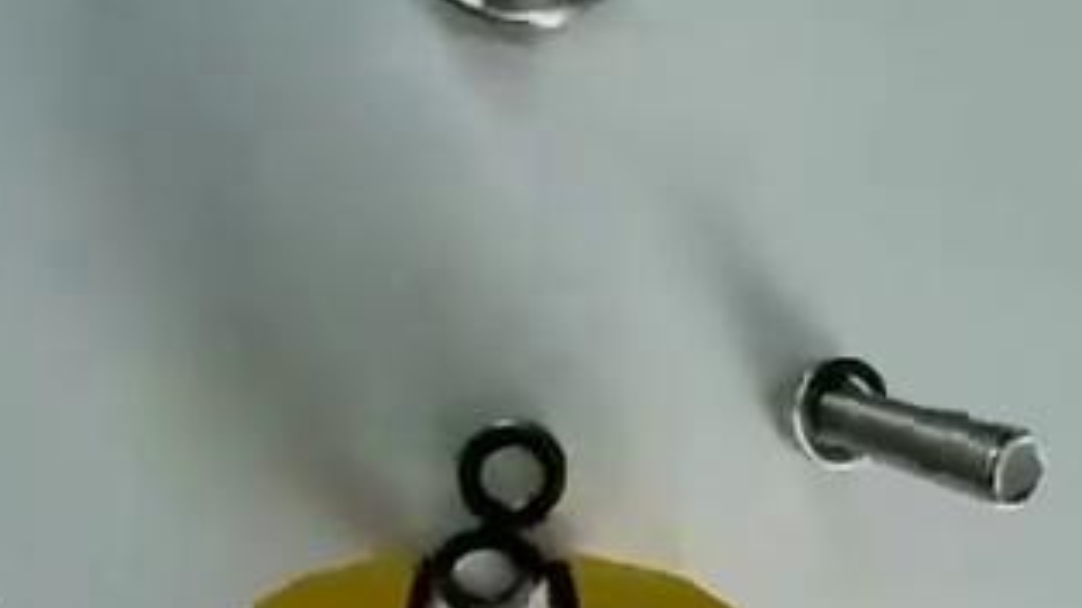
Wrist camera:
- What's the minimum gripper opening that fits around the small dark metal washer at (506,437), in cm?
- 1.8 cm
- Depth estimate for the small dark metal washer at (506,437), please.
A. 6.9 cm
B. 12.2 cm
C. 21.8 cm
- B
